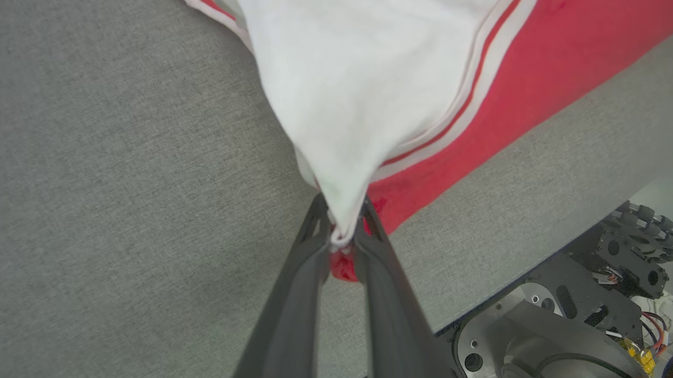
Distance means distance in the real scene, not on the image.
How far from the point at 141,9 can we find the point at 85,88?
0.050m

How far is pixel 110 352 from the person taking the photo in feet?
0.465

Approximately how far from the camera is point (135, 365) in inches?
5.70

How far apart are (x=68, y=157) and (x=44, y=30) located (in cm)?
6.7

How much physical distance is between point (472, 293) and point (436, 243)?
47 millimetres

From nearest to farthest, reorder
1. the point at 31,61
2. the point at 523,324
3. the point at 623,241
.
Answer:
the point at 31,61 → the point at 523,324 → the point at 623,241

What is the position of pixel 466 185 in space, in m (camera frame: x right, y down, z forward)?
(0.082, -0.002, 0.174)

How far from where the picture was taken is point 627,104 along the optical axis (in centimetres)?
20.0

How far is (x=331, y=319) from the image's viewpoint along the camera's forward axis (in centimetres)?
16.4

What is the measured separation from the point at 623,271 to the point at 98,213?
661mm

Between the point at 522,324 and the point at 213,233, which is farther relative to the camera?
the point at 522,324

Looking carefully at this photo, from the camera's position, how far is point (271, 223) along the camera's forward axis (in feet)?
0.500

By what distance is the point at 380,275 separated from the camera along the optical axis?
0.229ft

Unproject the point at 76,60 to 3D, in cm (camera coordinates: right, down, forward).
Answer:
(-13.3, -6.6, 13.2)

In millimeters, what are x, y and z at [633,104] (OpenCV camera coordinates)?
(225, -64, 201)

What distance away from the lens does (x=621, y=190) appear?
0.693ft

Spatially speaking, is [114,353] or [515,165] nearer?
[114,353]

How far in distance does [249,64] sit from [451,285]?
0.590 feet

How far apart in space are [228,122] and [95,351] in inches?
5.57

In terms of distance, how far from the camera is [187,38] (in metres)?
0.140

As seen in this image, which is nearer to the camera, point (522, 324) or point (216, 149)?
point (216, 149)

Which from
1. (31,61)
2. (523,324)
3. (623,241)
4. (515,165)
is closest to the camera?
(31,61)

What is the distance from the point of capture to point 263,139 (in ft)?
0.487
